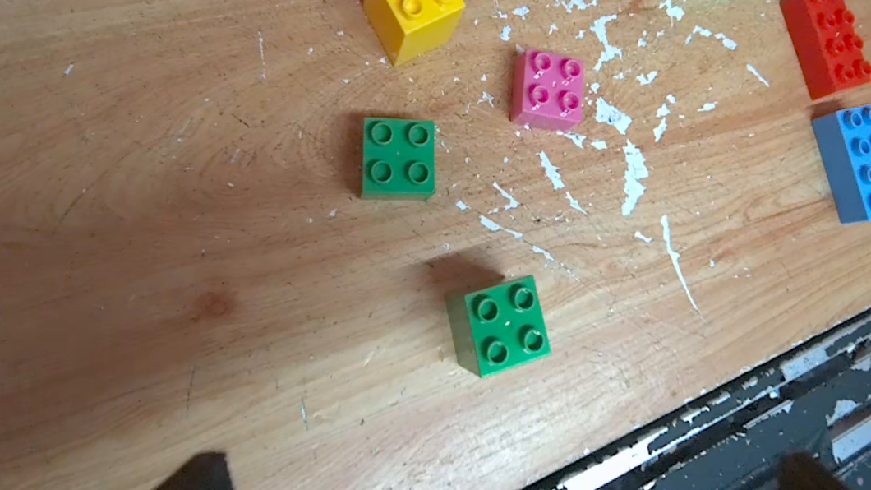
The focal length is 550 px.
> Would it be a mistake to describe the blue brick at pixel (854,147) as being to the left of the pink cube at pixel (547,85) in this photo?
Yes
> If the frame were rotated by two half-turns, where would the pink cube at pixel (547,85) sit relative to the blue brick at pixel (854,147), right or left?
Left
